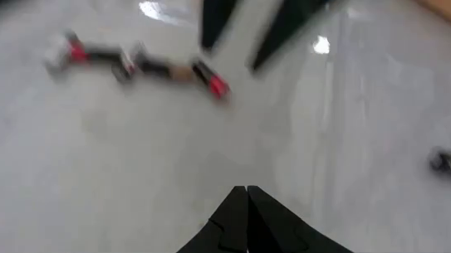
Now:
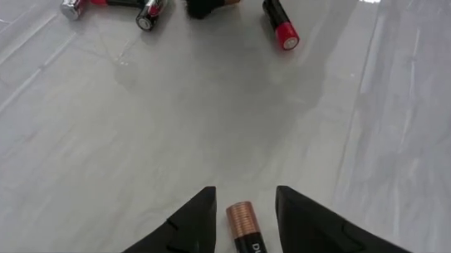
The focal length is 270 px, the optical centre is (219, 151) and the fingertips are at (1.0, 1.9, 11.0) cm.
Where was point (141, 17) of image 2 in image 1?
[119, 73]
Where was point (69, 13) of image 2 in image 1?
[51, 69]
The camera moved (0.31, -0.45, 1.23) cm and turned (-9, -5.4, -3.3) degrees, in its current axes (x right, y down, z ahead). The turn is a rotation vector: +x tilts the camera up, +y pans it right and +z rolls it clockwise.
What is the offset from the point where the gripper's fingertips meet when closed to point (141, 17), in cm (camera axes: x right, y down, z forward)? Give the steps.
Same point in image 1: (119, 73)
Lens distortion: small
Corrected for the turn = (119, 73) rotated by (9, 5.4, 3.3) degrees = (148, 22)
Shift in x = 148 - 141 = 7 px, too small to triangulate
Estimated depth ≈ 20.4 cm
Right of the camera = (x - centre x) * depth / focal length = (141 - 219) * 20.4 / 270 = -5.9 cm
Down from the camera = (y - centre y) * depth / focal length = (17 - 151) * 20.4 / 270 = -10.1 cm
Offset = (right, down, depth) - fingertips = (-5.9, -10.1, 20.4) - (1.0, 1.9, 11.0) = (-6.9, -12.0, 9.4) cm
Is that point where the fingertips would close? no
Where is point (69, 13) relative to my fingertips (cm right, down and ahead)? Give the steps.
Same point in image 1: (51, 69)
Lens distortion: small
Corrected for the turn = (51, 69) rotated by (9, 5.4, 3.3) degrees = (81, 17)
Shift in x = 81 - 69 = 12 px
Pixels from centre = 81 - 219 = -138 px
Depth = (focal length * move right - pixels from centre * move ahead) / shift = (270 * 0.31 - (-138) * 1.23) / 12 = (83.7 - (-169.74)) / 12 = 253.44 / 12 = 21.1 cm
Right of the camera ≈ -11.9 cm
Down from the camera ≈ -10.9 cm
Offset = (right, down, depth) - fingertips = (-11.9, -10.9, 21.1) - (1.0, 1.9, 11.0) = (-12.9, -12.8, 10.1) cm
Is that point where the fingertips would close? no
